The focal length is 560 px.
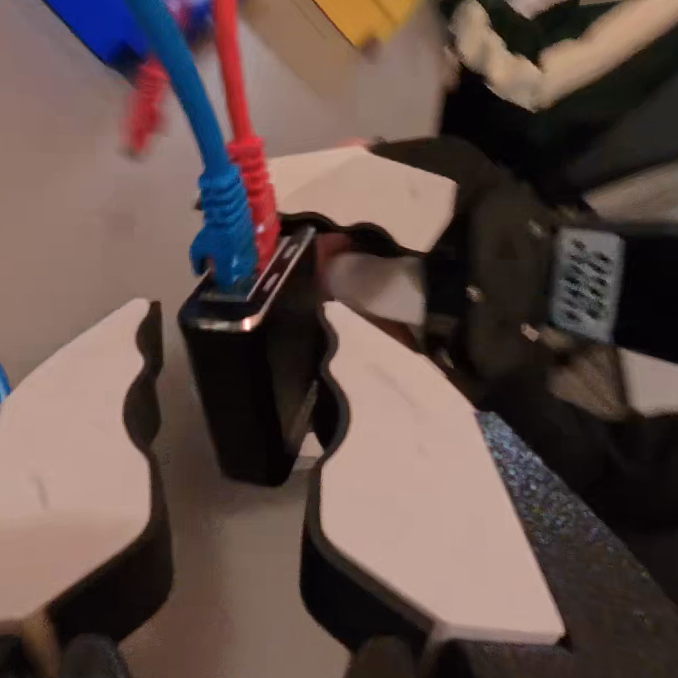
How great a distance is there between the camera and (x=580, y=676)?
6.2cm

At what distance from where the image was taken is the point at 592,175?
1.079 m

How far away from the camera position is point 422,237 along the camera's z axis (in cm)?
19.7

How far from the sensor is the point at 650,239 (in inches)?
8.11

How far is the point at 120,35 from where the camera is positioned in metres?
0.318

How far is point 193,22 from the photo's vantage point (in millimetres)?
390

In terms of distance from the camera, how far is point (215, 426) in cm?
14.5

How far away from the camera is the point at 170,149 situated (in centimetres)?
35.1
